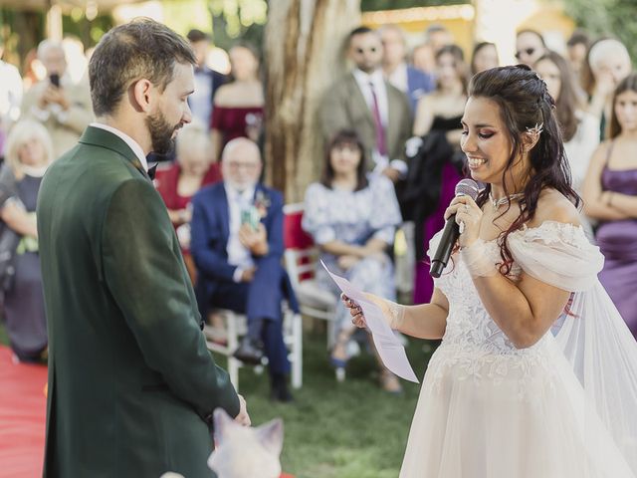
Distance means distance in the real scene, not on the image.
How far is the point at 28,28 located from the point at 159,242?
69.9 feet

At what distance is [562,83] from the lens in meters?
5.62

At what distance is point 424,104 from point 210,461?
18.6 ft

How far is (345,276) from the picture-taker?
6176 millimetres

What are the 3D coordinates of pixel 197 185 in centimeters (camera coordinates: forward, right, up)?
(668, -88, 39)

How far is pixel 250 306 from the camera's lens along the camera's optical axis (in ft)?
18.5

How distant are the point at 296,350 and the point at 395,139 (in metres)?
2.11

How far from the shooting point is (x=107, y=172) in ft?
6.81

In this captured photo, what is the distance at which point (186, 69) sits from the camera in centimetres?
219

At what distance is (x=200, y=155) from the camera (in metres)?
6.61

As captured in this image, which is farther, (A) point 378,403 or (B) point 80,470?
(A) point 378,403

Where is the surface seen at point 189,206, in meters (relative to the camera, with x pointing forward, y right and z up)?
(6.41, -0.90, 0.23)

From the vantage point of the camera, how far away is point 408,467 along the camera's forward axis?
109 inches

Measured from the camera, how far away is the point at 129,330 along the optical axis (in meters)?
2.11

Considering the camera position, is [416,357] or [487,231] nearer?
[487,231]

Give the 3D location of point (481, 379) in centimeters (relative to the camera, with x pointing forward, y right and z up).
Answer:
(263, 47, -40)

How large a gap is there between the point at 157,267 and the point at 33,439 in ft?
8.89

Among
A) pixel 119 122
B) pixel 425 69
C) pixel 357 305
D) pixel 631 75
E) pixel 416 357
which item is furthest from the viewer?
pixel 425 69

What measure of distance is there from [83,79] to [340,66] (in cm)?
258

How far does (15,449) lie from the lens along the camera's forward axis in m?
4.25

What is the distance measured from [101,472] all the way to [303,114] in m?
5.45

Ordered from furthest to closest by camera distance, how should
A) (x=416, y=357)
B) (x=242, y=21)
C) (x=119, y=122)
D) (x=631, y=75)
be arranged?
1. (x=242, y=21)
2. (x=416, y=357)
3. (x=631, y=75)
4. (x=119, y=122)

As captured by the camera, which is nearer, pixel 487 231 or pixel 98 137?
pixel 98 137
